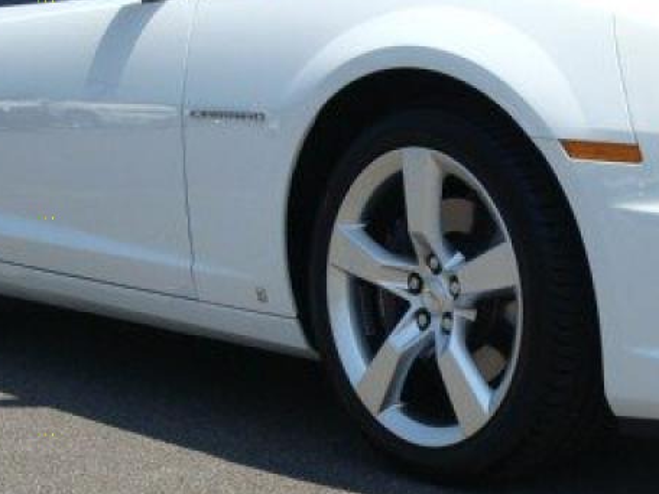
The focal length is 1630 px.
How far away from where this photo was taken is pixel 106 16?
4490 millimetres

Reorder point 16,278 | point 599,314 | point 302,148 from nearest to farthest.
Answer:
point 599,314 < point 302,148 < point 16,278

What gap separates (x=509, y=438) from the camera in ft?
11.0

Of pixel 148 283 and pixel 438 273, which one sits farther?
pixel 148 283

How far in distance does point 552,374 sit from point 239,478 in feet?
2.77

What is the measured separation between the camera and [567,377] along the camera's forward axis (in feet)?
10.8

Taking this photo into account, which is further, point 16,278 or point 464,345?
point 16,278

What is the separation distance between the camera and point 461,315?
353 cm

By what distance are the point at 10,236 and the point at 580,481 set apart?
205 cm

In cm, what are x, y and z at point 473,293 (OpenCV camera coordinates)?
(31, 10, 348)

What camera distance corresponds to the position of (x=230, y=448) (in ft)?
13.3

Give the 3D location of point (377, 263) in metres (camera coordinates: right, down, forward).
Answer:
(0.11, 0.04, 3.67)

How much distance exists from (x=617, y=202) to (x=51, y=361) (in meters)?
2.65

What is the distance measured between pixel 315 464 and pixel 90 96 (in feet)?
4.04

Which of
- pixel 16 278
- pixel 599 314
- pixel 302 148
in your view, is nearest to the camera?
pixel 599 314

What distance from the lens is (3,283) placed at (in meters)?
5.05

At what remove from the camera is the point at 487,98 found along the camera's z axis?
347 cm

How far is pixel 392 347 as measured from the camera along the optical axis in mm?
3630

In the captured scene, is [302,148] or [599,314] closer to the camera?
[599,314]

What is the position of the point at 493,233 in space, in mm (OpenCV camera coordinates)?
(359, -30, 3553)

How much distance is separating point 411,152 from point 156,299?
103 cm

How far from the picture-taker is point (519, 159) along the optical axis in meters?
3.37

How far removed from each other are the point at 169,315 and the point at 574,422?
1337 mm
